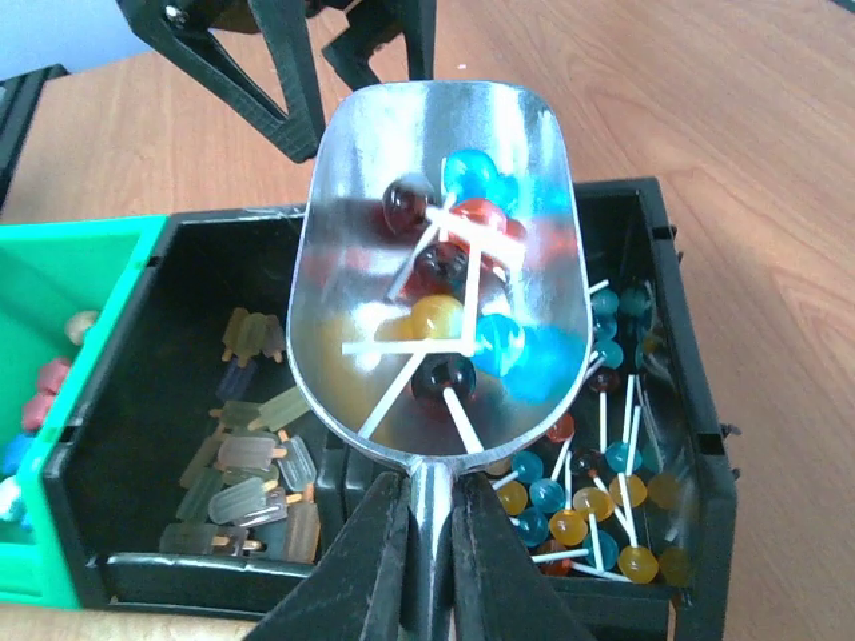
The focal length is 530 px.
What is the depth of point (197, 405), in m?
0.270
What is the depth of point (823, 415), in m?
0.234
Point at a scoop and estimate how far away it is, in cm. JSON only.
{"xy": [410, 403], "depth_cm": 11.7}
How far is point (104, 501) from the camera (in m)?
0.214
